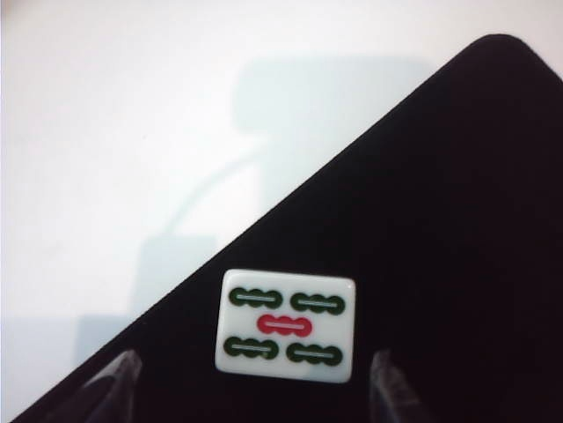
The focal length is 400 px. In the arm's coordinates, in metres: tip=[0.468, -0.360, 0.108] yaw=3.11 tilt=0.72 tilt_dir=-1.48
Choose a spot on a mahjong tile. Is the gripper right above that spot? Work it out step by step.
Mahjong tile: at (286, 326)
Spot straight below the gripper: (269, 352)
Gap right in the image ≈ 0.006 m
Gap up in the image ≈ 0.008 m
Image right, in the arm's axes = (cos(yaw), sin(yaw)) = (cos(3.11), sin(3.11)) = (-1.000, 0.032)
Image up, in the arm's axes = (-sin(yaw), cos(yaw)) = (-0.032, -1.000)
Move = gap right * image right + gap up * image up = 0.006 * (-1.000, 0.032) + 0.008 * (-0.032, -1.000) = (-0.006, -0.008) m
New position = tip + move = (0.468, -0.360) + (-0.006, -0.008) = (0.462, -0.368) m
Length of the move = sqrt((-0.006)^2 + (-0.008)^2) = 0.010 m
Lined up (within 0.02 m)? 0.010 < 0.02, so yes
